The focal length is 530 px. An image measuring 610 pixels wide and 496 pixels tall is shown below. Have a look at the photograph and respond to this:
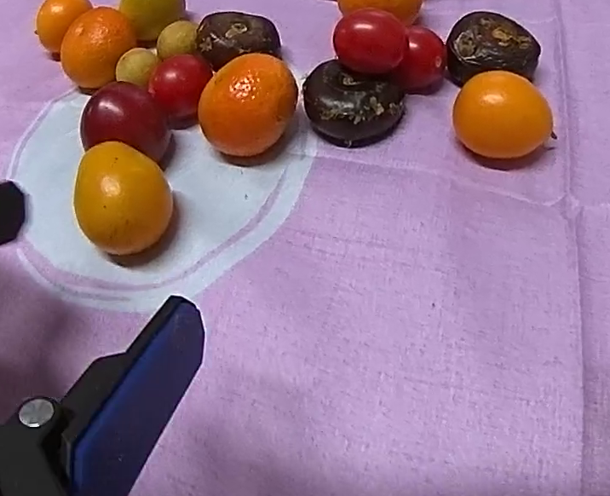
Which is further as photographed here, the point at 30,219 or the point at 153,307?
the point at 30,219

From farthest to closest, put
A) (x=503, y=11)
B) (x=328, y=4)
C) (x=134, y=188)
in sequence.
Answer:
1. (x=328, y=4)
2. (x=503, y=11)
3. (x=134, y=188)

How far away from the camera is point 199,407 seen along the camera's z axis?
0.155 metres

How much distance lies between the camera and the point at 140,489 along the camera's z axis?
0.463ft

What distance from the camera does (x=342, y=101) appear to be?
7.89 inches

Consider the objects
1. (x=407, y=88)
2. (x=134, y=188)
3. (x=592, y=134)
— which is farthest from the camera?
(x=407, y=88)

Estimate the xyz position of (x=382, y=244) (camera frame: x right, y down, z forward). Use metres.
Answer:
(0.027, -0.001, 0.180)

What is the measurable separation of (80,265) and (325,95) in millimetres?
119

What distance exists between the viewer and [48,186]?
0.218 metres

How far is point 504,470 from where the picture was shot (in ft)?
0.421

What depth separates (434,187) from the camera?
19.1cm

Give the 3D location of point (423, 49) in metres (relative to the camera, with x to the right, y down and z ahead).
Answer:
(0.050, -0.085, 0.211)

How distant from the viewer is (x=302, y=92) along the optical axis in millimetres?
213

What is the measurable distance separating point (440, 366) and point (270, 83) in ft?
0.393

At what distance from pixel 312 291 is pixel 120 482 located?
0.104 meters

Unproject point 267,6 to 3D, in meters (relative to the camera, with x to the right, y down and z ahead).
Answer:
(-0.027, -0.139, 0.286)

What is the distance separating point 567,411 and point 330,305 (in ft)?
0.264

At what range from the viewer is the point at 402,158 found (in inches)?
7.99

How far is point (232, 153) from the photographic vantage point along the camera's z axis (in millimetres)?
207

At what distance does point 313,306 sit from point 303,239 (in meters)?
0.028

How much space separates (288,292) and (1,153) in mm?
175

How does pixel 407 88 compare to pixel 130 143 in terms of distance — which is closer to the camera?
pixel 130 143

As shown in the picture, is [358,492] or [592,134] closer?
[358,492]
